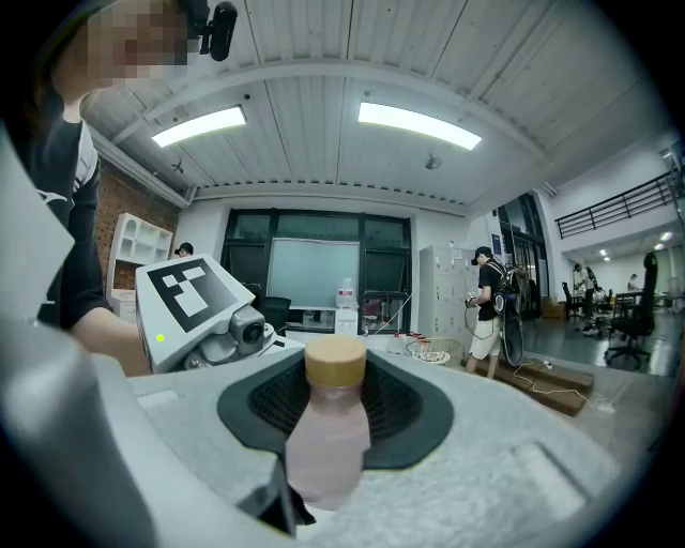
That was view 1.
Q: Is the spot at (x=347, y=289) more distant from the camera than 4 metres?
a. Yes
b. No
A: b.
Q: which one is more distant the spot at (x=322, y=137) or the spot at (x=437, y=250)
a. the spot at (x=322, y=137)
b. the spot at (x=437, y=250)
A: b.
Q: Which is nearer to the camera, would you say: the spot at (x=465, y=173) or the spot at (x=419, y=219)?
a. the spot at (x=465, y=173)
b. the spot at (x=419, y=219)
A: a.
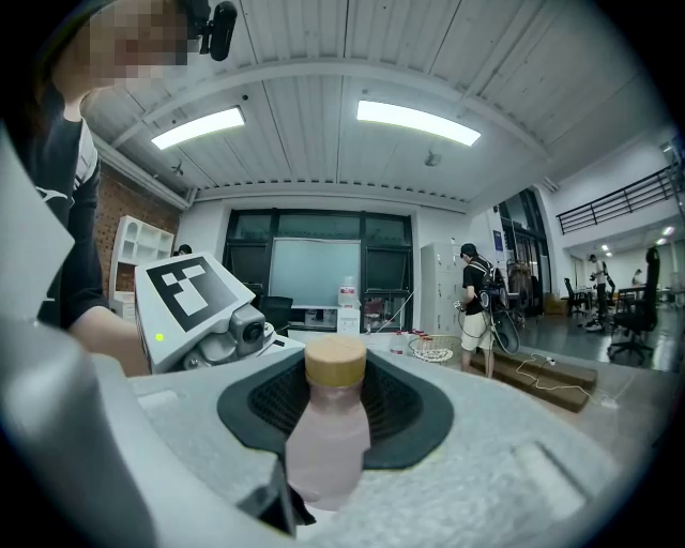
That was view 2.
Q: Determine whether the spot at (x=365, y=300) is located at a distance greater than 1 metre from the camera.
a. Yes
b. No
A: a.
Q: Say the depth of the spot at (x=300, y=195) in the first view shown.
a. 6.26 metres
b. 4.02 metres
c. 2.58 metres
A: c.
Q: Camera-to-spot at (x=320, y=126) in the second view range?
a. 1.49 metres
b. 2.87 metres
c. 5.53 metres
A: a.
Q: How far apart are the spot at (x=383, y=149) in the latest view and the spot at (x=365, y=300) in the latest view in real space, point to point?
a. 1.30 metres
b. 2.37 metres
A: b.
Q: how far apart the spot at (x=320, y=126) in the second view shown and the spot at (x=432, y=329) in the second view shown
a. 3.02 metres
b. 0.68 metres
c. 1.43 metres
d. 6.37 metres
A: a.
